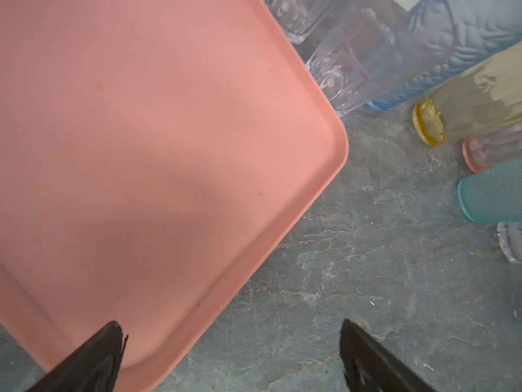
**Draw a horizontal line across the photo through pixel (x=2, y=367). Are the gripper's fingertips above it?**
Yes.

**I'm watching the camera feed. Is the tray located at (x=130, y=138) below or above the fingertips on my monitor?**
The tray located at (x=130, y=138) appears above the fingertips in the photo.

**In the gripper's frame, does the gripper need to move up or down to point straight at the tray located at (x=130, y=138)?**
The gripper should go up.

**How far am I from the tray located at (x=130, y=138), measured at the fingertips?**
The tray located at (x=130, y=138) is 130 millimetres away.

